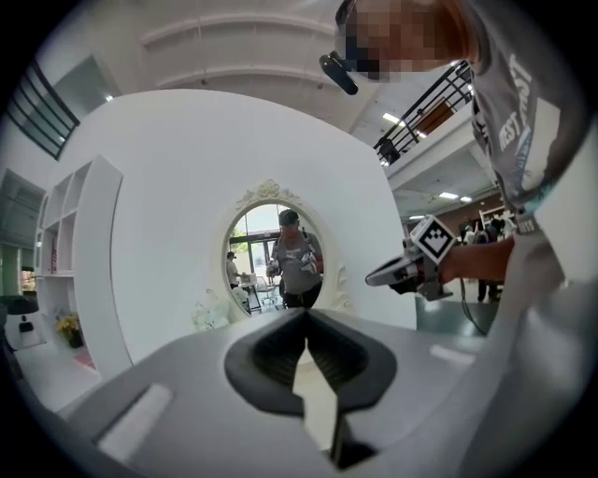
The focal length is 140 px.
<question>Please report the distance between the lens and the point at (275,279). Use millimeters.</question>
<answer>It's 631 millimeters away.</answer>
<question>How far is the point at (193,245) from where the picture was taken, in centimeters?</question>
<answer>Depth: 55.2 centimeters.</answer>
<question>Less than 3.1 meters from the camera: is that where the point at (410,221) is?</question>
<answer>No</answer>
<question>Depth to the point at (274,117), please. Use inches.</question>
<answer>About 32.0 inches.</answer>
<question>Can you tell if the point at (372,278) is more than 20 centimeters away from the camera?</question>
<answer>Yes</answer>
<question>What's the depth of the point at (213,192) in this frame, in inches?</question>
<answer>Around 23.9 inches.</answer>
